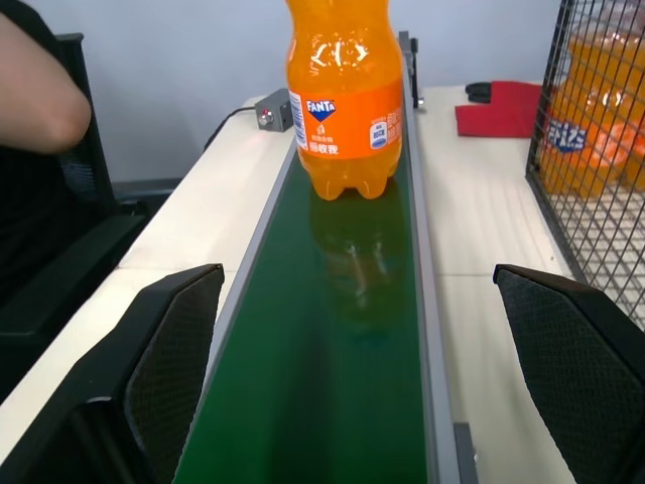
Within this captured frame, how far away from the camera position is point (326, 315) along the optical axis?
0.557 ft

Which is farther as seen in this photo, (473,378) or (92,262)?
(92,262)

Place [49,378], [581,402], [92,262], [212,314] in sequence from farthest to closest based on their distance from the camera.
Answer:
[92,262]
[49,378]
[212,314]
[581,402]

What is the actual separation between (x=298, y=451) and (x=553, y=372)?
83mm

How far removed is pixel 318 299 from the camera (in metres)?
0.18

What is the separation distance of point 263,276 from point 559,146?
25.7 cm

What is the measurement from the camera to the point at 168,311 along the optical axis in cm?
7.0

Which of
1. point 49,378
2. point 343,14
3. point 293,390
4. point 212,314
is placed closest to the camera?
point 212,314

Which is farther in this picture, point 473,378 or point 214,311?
point 473,378

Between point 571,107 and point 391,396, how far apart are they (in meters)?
0.27

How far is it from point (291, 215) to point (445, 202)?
0.558ft

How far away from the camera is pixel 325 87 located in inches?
8.10

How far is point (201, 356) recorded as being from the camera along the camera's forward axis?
0.08 m

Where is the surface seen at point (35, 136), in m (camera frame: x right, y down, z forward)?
(-0.319, -0.118, 0.439)

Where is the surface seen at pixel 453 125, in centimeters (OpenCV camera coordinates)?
(15.1, -13.6, 45.9)

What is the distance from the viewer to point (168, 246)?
0.36m

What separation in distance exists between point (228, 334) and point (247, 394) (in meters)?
0.03

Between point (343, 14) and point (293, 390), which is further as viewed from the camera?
point (343, 14)

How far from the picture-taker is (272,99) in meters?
0.51

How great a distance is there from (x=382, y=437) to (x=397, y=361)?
29mm

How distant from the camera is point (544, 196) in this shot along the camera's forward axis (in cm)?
33.1

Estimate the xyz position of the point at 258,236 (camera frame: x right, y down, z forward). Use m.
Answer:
(-0.036, -0.004, 0.223)

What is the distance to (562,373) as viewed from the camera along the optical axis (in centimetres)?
7.4
